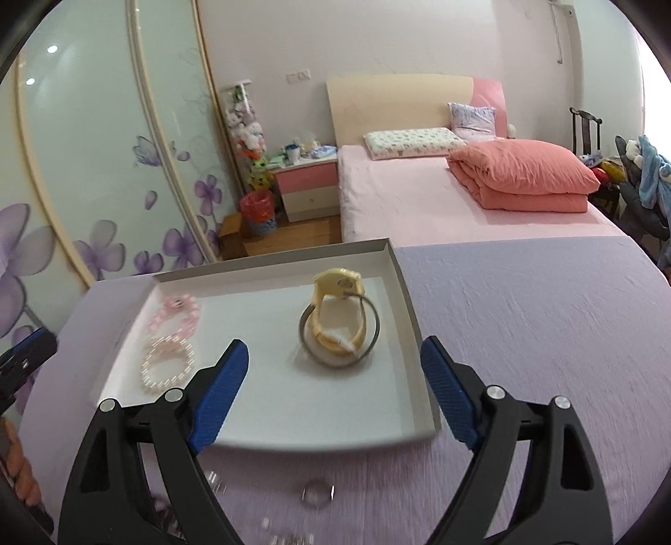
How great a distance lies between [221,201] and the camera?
5.717 feet

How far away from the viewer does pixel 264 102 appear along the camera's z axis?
1658 mm

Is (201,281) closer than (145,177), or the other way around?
(201,281)

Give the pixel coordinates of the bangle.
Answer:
[374,331]

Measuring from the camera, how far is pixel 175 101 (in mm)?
1106

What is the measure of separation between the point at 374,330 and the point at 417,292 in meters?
0.068

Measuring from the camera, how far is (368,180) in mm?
1282

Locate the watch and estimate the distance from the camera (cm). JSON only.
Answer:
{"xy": [335, 279], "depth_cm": 23.6}

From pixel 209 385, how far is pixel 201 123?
1959mm

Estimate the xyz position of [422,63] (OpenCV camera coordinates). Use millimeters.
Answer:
(672, -1608, 1419)

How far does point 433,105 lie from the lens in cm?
158.3

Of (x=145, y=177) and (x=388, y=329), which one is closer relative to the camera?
(x=388, y=329)

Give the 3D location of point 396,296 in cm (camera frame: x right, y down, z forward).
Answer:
(5.9, 2.2, 24.2)

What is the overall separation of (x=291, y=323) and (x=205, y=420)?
180 mm

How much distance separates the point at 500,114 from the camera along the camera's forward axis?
4.977 ft

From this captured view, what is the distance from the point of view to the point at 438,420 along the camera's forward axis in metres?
0.126

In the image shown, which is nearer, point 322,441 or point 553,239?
point 322,441

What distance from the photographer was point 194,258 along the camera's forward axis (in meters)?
1.412

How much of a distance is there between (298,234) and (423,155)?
1.010 metres

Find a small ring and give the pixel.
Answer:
(319, 494)
